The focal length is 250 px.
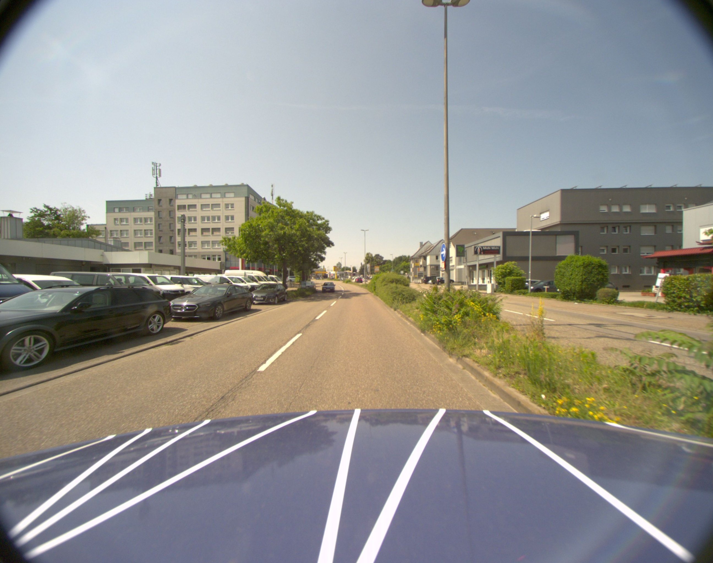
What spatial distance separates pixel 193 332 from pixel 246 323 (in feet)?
6.67

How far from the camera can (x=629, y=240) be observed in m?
34.3

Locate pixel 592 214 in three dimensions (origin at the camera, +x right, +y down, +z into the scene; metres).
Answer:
(32.33, -9.62, 34.55)

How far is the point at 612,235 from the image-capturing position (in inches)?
1356

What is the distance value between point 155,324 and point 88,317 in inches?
77.3

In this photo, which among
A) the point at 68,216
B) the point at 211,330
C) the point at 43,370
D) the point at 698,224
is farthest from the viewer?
the point at 68,216

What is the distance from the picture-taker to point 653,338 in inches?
285

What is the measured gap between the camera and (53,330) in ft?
16.5

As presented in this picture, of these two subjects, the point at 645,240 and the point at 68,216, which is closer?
the point at 645,240

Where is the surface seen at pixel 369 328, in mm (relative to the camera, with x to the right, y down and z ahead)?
(407, 1571, 8800)

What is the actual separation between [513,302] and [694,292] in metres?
7.94

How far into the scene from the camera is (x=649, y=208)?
3443 cm

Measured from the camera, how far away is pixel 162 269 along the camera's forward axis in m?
27.2

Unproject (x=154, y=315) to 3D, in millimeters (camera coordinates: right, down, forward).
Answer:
(-6053, 921, 7447)

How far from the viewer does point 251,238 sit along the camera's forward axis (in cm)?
1924

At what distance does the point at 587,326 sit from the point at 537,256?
27.9m

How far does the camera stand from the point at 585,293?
50.6 ft

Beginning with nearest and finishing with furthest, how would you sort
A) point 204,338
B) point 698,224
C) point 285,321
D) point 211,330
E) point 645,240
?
point 204,338, point 211,330, point 285,321, point 698,224, point 645,240

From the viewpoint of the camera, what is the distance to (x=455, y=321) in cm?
638

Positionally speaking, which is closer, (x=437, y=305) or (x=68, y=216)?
(x=437, y=305)

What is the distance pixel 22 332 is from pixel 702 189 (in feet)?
204

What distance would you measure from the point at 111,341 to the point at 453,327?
8.17 meters

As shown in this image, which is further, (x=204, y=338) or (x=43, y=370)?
(x=204, y=338)
